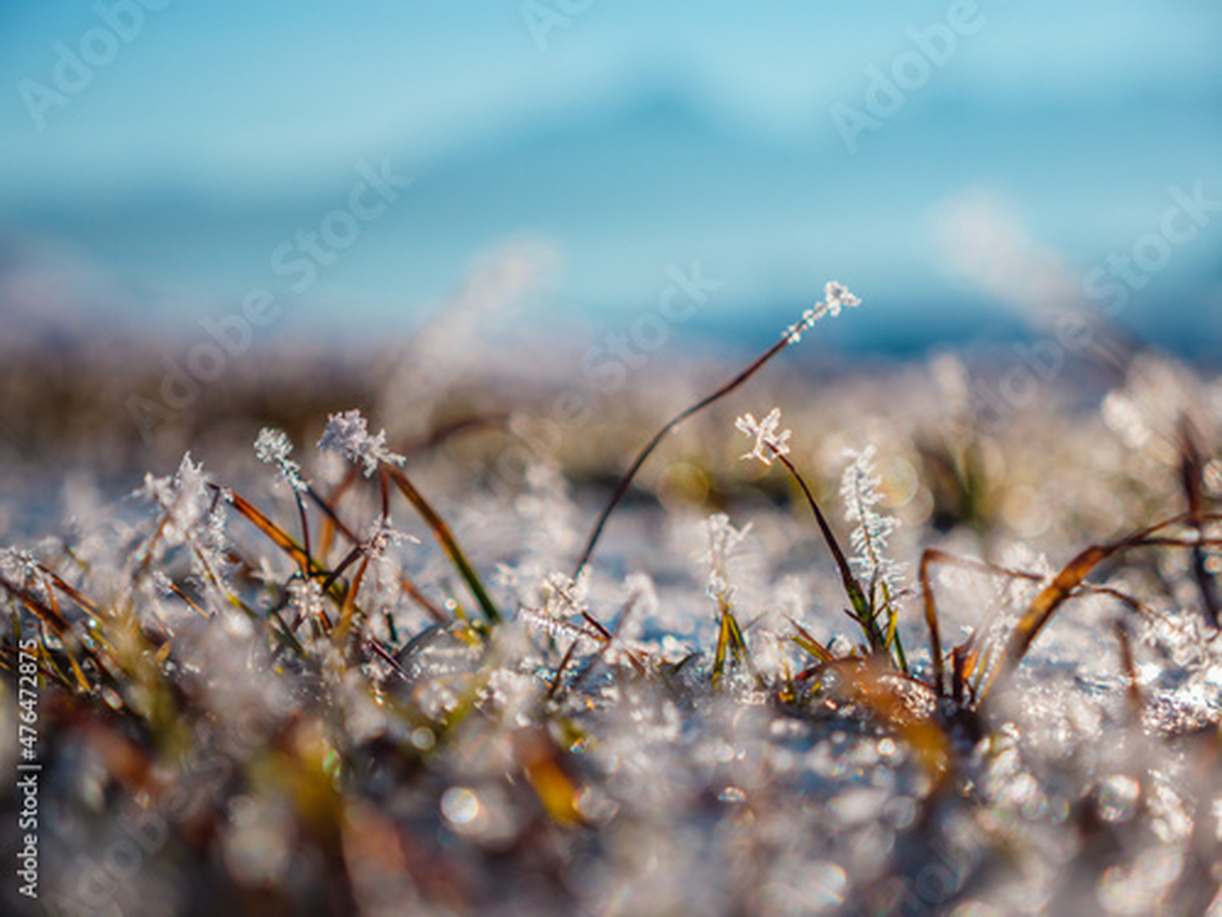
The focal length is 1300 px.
> In the real world, how wide is the ice crystal located at (x=871, y=524)?
0.5 centimeters
> What's the physical length of the ice crystal located at (x=871, y=524)?
1.8 centimeters
